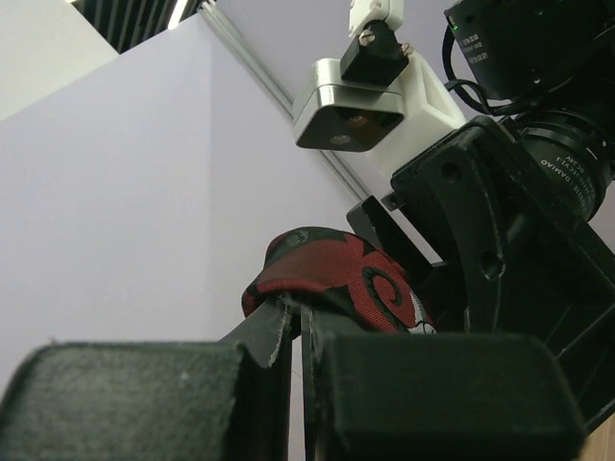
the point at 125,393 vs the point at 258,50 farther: The point at 258,50.
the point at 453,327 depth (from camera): 17.9 cm.
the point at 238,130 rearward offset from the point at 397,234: 63.7 cm.
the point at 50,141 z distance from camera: 62.7 cm.
